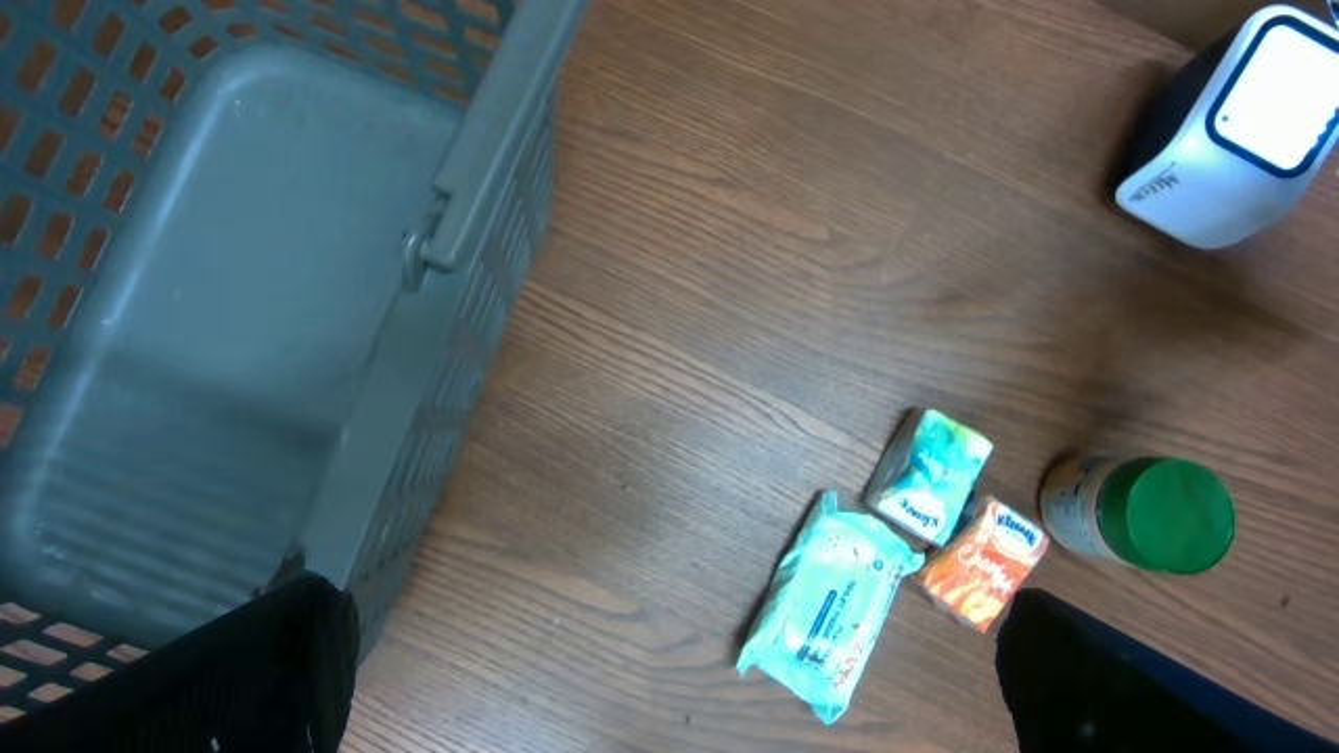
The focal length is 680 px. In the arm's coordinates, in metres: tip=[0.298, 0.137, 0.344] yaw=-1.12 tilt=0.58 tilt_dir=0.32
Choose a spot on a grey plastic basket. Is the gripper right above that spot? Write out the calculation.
Grey plastic basket: at (277, 155)
Going straight down, the gripper lands at: (622, 494)
Gap right in the image ≈ -0.222 m
Gap up in the image ≈ 0.210 m
Image right, in the arm's axes = (cos(yaw), sin(yaw)) = (cos(-1.12), sin(-1.12)) = (0.436, -0.900)
Image up, in the arm's axes = (-sin(yaw), cos(yaw)) = (0.900, 0.436)
Move = gap right × image right + gap up × image up = -0.222 × (0.436, -0.900) + 0.210 × (0.900, 0.436) = (0.092, 0.291) m
Target = tip + move = (0.298, 0.137) + (0.092, 0.291) = (0.390, 0.428) m
Distance to move = √(0.092² + 0.291²) = 0.305 m
Lined up (within 0.02 m)? 0.305 ≥ 0.02, so no
